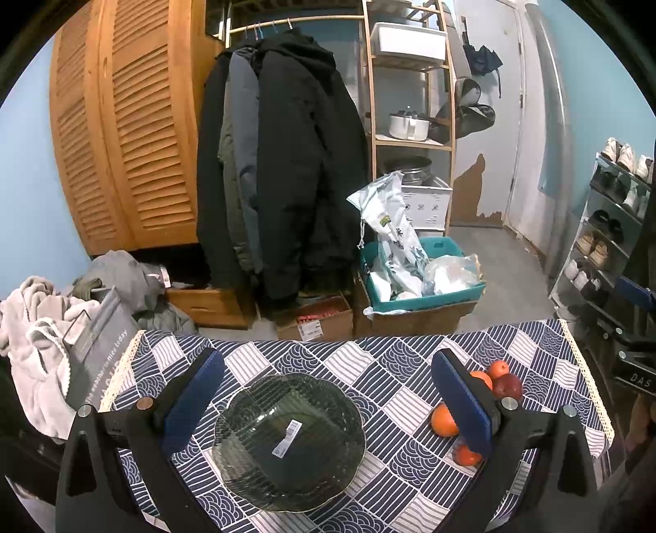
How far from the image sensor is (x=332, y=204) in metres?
0.658

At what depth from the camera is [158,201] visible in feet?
2.180

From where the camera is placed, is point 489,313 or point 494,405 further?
point 489,313

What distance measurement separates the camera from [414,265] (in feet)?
2.237

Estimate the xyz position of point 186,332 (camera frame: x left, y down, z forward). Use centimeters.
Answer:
(57.7, 23.0, 90.6)

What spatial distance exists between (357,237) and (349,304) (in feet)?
0.958

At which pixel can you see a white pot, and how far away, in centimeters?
(408, 125), 71.0 centimeters

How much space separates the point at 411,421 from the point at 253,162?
0.642 m

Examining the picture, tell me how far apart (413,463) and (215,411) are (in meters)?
0.367

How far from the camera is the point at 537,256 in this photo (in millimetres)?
1366

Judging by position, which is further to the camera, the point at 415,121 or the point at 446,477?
the point at 415,121

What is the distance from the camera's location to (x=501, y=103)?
110.8 centimetres

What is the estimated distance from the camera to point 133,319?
0.535 meters

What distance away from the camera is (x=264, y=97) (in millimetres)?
477

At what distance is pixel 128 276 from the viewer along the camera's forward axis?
655mm

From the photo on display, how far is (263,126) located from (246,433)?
646mm

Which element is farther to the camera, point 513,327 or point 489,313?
point 489,313

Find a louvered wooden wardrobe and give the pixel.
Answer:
(127,135)

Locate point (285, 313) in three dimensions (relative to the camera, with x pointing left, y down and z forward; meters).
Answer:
(0.154, 0.139, 0.934)
